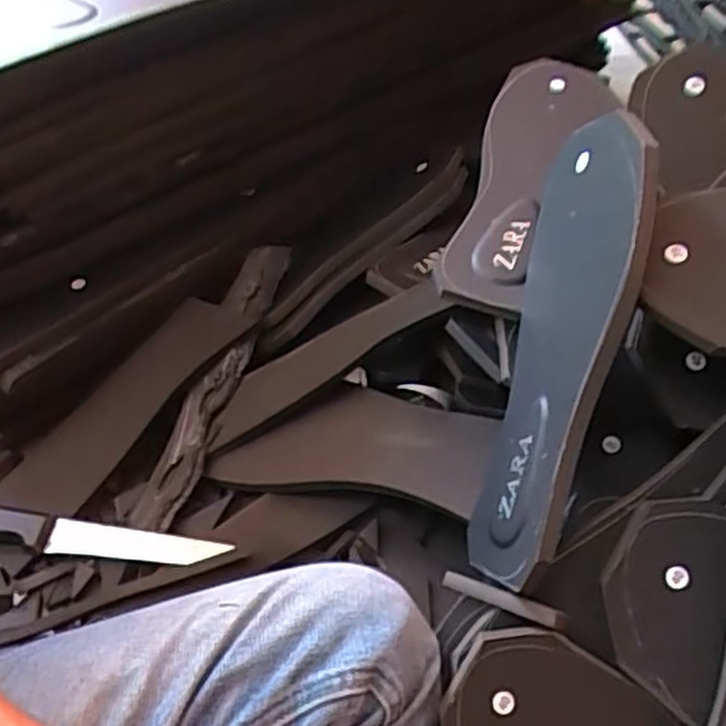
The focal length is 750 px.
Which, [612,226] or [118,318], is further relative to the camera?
[118,318]

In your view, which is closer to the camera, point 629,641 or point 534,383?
point 629,641

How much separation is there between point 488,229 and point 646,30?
2.270 feet

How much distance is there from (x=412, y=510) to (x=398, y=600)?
0.501ft

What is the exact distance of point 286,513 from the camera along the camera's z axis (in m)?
0.526

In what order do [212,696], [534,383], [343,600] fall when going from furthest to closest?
[534,383] > [343,600] > [212,696]

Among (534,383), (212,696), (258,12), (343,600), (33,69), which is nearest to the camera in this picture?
(212,696)

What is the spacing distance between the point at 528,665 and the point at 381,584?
0.266 feet

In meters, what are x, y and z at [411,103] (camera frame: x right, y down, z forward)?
(0.047, -0.254, 0.737)

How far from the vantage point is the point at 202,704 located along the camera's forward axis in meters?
0.337

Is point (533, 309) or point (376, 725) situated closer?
point (376, 725)

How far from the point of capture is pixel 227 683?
1.120ft

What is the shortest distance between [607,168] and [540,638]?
0.795 feet

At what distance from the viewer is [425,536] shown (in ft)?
1.726

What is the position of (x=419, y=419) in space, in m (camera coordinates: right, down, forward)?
(0.039, 0.040, 0.528)

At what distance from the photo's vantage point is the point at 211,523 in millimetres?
539

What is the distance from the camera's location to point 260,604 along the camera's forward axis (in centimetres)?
37.1

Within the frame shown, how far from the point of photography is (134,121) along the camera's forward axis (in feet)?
1.768

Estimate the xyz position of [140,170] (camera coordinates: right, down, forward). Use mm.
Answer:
(-168, -146, 569)

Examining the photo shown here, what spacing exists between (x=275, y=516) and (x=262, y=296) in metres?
0.191

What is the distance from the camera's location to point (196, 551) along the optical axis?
1.652 feet

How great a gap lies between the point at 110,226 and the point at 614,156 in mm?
370

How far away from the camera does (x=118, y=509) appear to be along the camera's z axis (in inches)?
21.44
